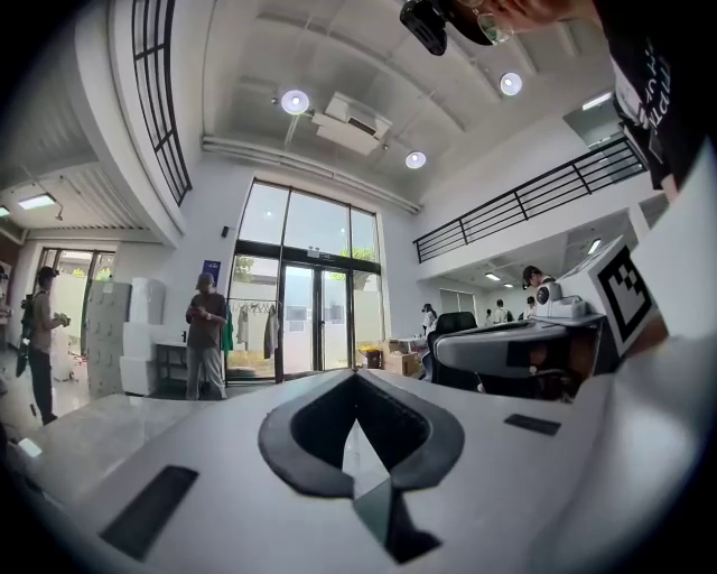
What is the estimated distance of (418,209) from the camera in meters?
5.01

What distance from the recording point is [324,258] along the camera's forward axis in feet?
12.15

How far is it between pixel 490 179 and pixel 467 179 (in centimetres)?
66.0

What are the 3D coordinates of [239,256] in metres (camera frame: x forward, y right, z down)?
(2.856, -2.228, -0.610)

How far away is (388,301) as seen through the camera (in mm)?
4058

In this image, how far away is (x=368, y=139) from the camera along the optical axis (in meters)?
3.07

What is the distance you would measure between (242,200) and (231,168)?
0.95 metres

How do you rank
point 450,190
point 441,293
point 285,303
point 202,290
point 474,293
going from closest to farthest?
point 202,290 → point 285,303 → point 450,190 → point 441,293 → point 474,293

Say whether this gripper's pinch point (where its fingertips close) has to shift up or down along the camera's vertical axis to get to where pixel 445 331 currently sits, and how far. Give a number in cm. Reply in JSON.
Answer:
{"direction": "down", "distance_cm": 31.6}

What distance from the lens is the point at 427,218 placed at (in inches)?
187.64

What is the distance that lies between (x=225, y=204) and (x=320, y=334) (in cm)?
323.3

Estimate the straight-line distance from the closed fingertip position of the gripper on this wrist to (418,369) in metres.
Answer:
3.68

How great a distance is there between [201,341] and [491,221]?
5580 mm

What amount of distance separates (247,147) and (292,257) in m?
2.67

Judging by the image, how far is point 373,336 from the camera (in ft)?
12.86

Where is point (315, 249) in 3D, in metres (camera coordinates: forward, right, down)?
(3.682, -0.884, -0.863)

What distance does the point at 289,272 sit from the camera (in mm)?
3321

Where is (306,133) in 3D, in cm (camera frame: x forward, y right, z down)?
(337.7, -125.0, -399.8)

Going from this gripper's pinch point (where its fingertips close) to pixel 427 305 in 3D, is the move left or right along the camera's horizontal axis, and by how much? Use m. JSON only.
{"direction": "right", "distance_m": 1.630}

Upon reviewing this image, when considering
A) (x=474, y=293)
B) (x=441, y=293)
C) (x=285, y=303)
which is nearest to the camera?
(x=285, y=303)

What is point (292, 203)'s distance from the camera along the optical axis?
366.0 centimetres

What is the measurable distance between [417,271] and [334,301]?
2.69 meters

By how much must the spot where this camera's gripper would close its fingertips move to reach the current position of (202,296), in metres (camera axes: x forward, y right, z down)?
(1.432, -1.756, 0.048)

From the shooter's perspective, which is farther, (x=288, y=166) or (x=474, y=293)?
(x=474, y=293)

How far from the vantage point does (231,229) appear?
2608mm

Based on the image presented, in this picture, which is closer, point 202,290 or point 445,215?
point 202,290
